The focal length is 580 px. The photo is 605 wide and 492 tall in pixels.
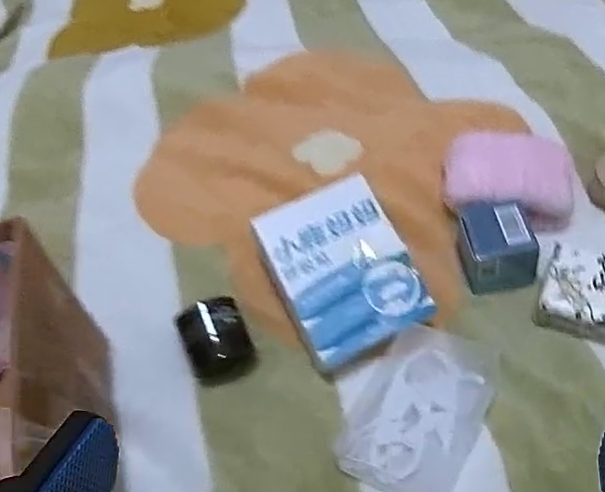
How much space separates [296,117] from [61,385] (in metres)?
0.27

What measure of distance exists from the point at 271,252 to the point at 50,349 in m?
0.12

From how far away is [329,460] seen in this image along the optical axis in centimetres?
25.7

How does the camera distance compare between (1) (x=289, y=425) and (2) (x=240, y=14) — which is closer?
(1) (x=289, y=425)

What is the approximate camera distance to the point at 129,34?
597 mm

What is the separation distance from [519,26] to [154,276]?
1.275 feet

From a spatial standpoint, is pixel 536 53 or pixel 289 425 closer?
pixel 289 425

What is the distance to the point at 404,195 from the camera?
347mm

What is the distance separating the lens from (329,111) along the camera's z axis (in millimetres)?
420

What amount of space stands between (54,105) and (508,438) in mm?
456

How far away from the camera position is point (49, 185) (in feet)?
1.40

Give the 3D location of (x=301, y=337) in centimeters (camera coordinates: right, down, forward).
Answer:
(-0.1, 4.8, 29.9)

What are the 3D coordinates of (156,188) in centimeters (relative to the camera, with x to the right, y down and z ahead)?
(-10.3, -4.1, 39.4)

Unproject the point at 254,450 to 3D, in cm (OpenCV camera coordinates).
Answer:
(-2.4, 9.8, 26.5)

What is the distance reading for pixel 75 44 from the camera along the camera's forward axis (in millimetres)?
601

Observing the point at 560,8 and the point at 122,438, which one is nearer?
the point at 122,438

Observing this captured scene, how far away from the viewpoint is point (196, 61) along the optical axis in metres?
0.50

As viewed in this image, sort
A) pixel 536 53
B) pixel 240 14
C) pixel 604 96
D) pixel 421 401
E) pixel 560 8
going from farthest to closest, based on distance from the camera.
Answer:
1. pixel 240 14
2. pixel 560 8
3. pixel 536 53
4. pixel 604 96
5. pixel 421 401

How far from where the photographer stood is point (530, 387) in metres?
0.26

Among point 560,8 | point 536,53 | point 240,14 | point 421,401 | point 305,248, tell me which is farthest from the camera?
point 240,14

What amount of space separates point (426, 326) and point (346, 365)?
0.05 meters

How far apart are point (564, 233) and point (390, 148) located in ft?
0.41

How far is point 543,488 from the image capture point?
0.23m
